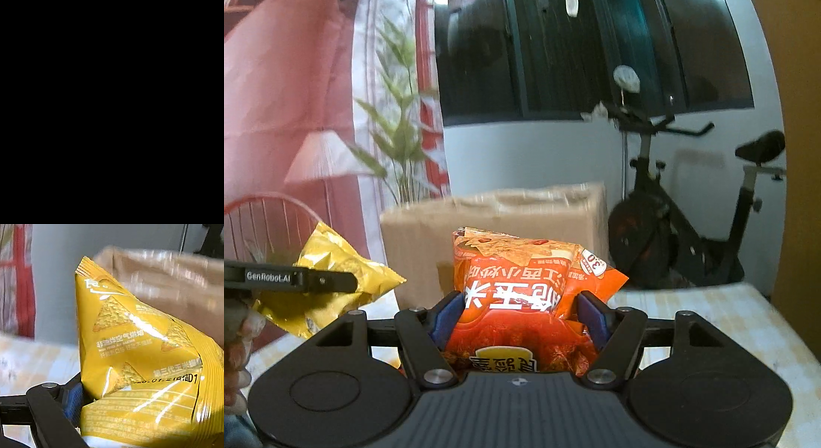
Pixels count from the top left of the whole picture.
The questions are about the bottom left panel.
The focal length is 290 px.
Depth reading at the point at (34,246) in centimeters? -> About 111.6 centimetres
What is the distance between the camera and the yellow snack bag at (145,350) in centimeters? -> About 12.0 centimetres
Give the depth of the point at (66,228) relative to the camera. Give it in centimeters. -> About 118.3 centimetres
